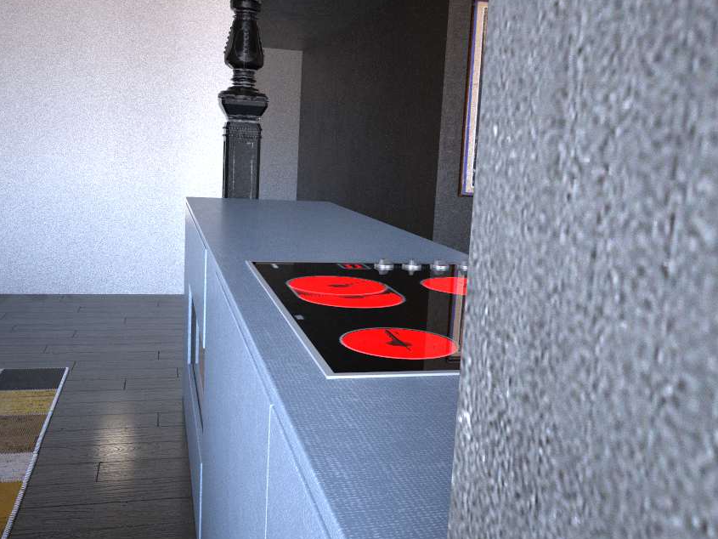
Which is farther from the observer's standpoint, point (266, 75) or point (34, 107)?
point (266, 75)

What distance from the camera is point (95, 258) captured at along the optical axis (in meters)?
5.10

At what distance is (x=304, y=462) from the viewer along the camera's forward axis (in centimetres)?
58

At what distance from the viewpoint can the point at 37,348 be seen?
3.79m

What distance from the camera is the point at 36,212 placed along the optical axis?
16.3 ft

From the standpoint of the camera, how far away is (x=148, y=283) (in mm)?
5210

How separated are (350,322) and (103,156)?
4396 mm

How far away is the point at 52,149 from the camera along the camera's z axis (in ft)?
16.1

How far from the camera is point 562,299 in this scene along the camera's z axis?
194mm

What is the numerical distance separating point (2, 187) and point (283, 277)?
4.18 meters

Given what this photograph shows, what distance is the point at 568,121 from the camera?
0.19 metres

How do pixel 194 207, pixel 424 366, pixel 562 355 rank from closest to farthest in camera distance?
pixel 562 355 → pixel 424 366 → pixel 194 207

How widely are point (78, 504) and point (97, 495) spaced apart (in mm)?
71

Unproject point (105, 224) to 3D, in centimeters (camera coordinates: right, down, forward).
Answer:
(-170, -30, 508)

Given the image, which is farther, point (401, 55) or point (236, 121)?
point (401, 55)

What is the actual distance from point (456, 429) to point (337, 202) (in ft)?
27.8

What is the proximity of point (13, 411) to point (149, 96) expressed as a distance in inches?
106

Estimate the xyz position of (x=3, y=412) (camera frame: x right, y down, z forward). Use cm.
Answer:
(-135, 55, 288)

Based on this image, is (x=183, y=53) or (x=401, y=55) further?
(x=401, y=55)

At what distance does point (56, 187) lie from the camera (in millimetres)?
4958

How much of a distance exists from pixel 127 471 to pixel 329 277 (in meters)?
1.45

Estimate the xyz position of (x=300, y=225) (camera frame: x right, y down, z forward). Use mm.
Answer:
(-174, -130, 2239)

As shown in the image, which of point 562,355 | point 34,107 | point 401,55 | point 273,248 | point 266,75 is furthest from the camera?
point 266,75
